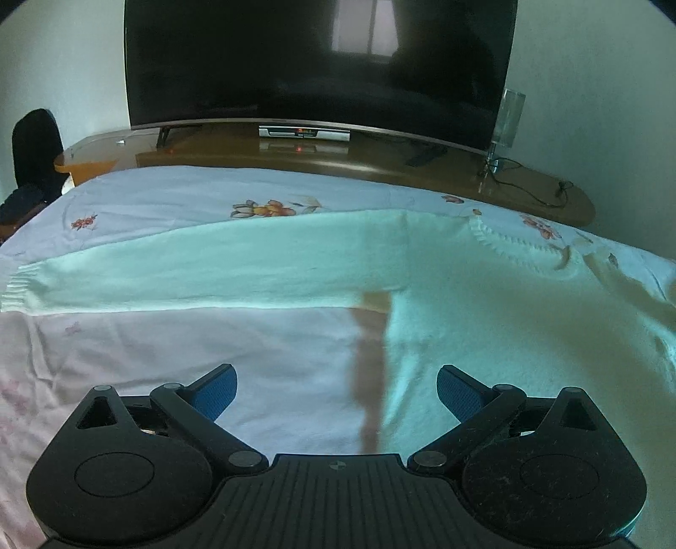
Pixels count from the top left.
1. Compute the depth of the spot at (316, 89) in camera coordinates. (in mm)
721 mm
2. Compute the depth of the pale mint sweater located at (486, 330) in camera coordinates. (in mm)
225 mm
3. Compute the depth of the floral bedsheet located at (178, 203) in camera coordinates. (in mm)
336 mm
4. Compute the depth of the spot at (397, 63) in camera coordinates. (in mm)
642 mm
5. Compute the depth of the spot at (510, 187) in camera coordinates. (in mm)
751 mm
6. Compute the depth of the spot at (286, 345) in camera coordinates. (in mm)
202 mm
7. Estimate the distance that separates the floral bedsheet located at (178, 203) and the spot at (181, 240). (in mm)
92 mm
